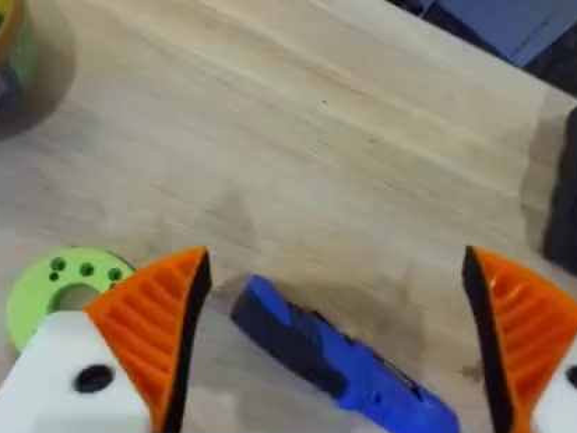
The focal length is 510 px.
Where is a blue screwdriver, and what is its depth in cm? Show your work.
Location: (370, 389)
Endpoints: (332, 396), (368, 348)
Apparent size = sqrt((368 - 332)^2 + (396 - 348)^2) = 60 px
Actual size: about 4.3 cm
Distance from the camera = focal length * actual size / apparent size = 510 * 4.3 / 60 = 36.5 cm
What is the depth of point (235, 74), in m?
0.43
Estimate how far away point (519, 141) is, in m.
0.49
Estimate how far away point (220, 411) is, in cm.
38.7
